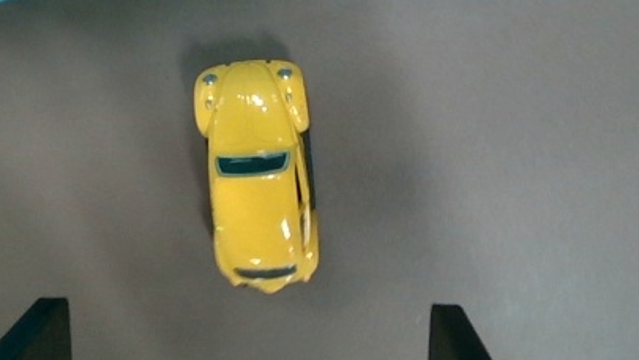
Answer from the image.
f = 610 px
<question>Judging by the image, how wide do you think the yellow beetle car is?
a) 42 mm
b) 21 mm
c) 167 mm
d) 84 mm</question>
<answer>a) 42 mm</answer>
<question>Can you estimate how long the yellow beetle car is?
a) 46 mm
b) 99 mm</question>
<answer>b) 99 mm</answer>
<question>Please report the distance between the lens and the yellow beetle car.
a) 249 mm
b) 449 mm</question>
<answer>a) 249 mm</answer>
